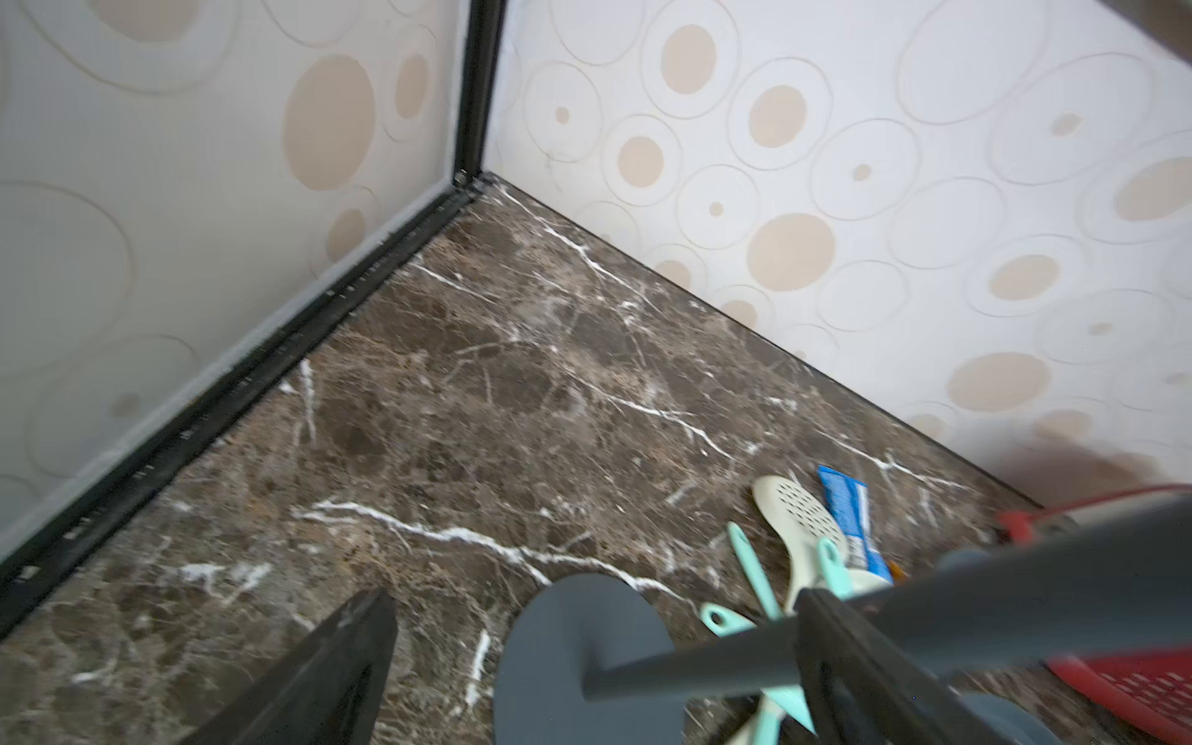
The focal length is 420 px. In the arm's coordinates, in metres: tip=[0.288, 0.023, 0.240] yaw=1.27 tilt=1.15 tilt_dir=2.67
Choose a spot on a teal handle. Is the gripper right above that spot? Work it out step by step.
Teal handle: pixel (747, 557)
Spot straight below the gripper: (459, 673)
Gap right in the image ≈ 0.239 m
Gap up in the image ≈ 0.087 m
Image right, in the arm's axes = (cos(yaw), sin(yaw)) = (cos(1.27), sin(1.27)) = (0.296, 0.955)
Image up, in the arm's axes = (-sin(yaw), cos(yaw)) = (-0.955, 0.296)
Move = gap right · image right + gap up · image up = 0.239 · (0.296, 0.955) + 0.087 · (-0.955, 0.296) = (-0.012, 0.254) m
New position = tip + move = (0.288, 0.023) + (-0.012, 0.254) = (0.276, 0.277) m
Length of the move = √((-0.012)² + 0.254²) = 0.254 m
Lined up (within 0.02 m)? 0.254 ≥ 0.02, so no
